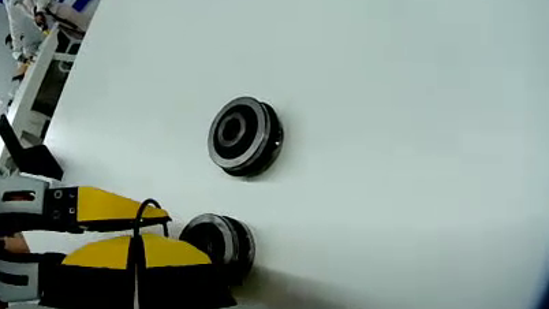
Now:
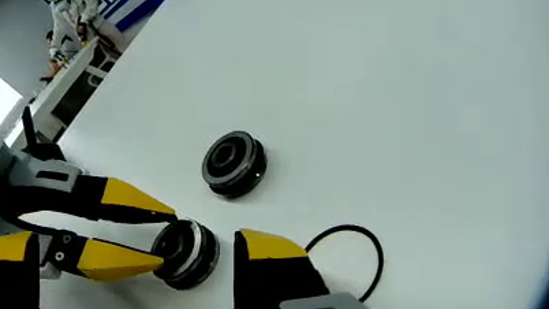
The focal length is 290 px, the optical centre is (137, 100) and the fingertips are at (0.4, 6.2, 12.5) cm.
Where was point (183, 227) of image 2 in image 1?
[204, 225]
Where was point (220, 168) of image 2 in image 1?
[232, 147]
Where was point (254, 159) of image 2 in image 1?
[270, 127]
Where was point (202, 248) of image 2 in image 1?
[234, 239]
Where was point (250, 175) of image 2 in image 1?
[269, 147]
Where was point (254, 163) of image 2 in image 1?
[271, 132]
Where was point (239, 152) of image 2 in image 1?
[250, 123]
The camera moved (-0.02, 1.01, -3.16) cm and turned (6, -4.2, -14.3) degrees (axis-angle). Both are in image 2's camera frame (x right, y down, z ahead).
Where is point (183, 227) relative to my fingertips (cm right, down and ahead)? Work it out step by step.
Same point in image 1: (204, 225)
Lens distortion: large, but it has little effect on this depth
Without the rotation = (204, 225) rotated by (-6, 4.2, 14.3) degrees = (191, 282)
Shift in y = 282 - 227 = 55 px
Pixels from centre = 282 - 100 = 182 px
Depth = (focal length × move down - pixels from centre × move ahead) / shift = (290 × 1.01 - 182 × (-3.16)) / 55 = (292.9 - (-575.12)) / 55 = 868.02 / 55 = 15.8 cm
Right of the camera ≈ 2.8 cm
Down from the camera ≈ 7.5 cm
From the fingertips = (right, down, depth) - fingertips = (2.8, 7.5, 15.8) - (0.4, 6.2, 12.5) = (2.4, 1.3, 3.3) cm
Would closing now pinch that exact spot? no
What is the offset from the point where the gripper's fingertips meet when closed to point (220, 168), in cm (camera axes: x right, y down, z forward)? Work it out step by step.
Same point in image 1: (232, 147)
Lens distortion: small
Without the rotation = (232, 147) rotated by (-6, 4.2, 14.3) degrees = (240, 206)
Shift in y = 206 - 168 = 38 px
Pixels from centre = 206 - 100 = 106 px
Depth = (focal length × move down - pixels from centre × move ahead) / shift = (290 × 1.01 - 106 × (-3.16)) / 38 = (292.9 - (-334.96)) / 38 = 627.86 / 38 = 16.5 cm
Right of the camera ≈ 5.0 cm
Down from the camera ≈ 4.1 cm
From the fingertips = (right, down, depth) - fingertips = (5.0, 4.1, 16.5) - (0.4, 6.2, 12.5) = (4.6, -2.1, 4.0) cm
Would closing now pinch that exact spot? no
